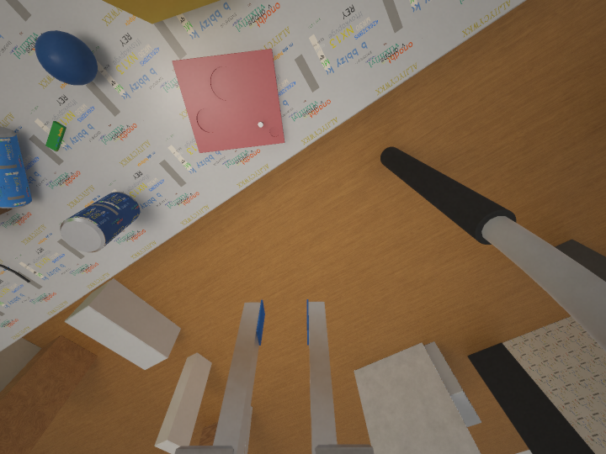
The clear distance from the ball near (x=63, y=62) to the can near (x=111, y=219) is 18 centimetres.
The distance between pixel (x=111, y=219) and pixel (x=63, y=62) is 23 centimetres.
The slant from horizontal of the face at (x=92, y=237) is 0 deg.
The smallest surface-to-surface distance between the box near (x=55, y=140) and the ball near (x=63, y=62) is 9 centimetres.
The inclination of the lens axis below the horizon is 61 deg.
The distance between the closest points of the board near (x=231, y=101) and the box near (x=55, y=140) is 22 centimetres.
